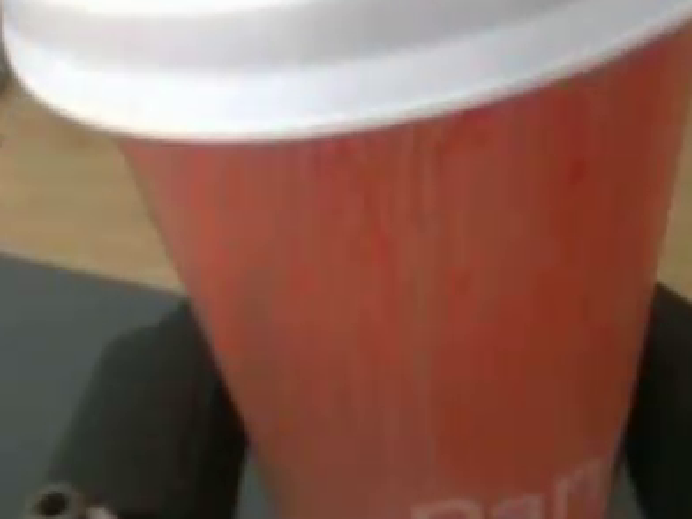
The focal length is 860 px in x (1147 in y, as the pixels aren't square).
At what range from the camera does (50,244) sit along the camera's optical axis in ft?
1.346

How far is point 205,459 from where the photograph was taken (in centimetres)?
9.6

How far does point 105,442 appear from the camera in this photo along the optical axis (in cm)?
9.6

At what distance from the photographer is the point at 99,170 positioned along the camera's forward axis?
1.453 ft

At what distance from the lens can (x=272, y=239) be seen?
0.247ft

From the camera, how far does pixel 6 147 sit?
1.606 ft

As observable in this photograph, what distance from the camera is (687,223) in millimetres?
296

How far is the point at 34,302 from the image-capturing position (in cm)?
38.3

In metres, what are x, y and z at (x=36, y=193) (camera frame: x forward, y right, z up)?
(0.447, -0.160, 0.025)

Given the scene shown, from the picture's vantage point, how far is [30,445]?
0.324 metres
